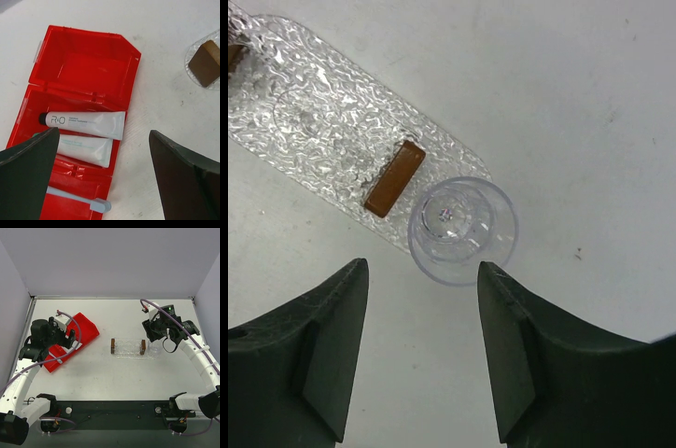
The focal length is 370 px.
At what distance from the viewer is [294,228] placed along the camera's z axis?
337mm

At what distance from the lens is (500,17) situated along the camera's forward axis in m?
0.340

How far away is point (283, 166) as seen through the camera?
324 mm

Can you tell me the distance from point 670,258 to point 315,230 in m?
0.378

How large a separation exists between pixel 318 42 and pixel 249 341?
0.316 metres

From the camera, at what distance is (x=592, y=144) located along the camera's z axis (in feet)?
1.241

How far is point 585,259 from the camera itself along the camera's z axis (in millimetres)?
399

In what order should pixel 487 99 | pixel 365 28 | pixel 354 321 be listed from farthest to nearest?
1. pixel 487 99
2. pixel 365 28
3. pixel 354 321

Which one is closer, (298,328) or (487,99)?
(298,328)

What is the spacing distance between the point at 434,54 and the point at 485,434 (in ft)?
1.324

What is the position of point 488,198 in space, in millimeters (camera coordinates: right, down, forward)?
(36, -26, 369)

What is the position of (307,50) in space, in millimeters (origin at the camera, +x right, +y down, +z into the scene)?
(-126, -152, 312)

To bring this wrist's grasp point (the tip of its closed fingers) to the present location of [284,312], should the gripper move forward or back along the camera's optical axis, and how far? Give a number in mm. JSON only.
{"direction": "back", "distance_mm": 60}

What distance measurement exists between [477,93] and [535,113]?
61 millimetres

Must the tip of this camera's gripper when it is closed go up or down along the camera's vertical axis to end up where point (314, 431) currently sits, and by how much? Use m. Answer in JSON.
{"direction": "down", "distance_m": 0.029}

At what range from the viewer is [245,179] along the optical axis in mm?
322

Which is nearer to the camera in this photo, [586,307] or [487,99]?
[487,99]

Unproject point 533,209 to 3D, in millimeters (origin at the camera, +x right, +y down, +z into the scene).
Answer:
(82, -15, 379)

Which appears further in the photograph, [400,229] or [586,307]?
[586,307]

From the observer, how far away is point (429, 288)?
0.373 meters

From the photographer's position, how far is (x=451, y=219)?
0.364 meters

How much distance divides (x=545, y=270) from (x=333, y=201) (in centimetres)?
22.7

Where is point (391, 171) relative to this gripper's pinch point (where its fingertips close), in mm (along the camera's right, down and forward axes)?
(-31, -56, 115)

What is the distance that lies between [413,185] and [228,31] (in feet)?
0.614

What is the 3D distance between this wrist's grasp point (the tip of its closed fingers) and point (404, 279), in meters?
0.224

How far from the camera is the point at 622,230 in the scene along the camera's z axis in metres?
0.401

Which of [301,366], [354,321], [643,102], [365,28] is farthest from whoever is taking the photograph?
[643,102]
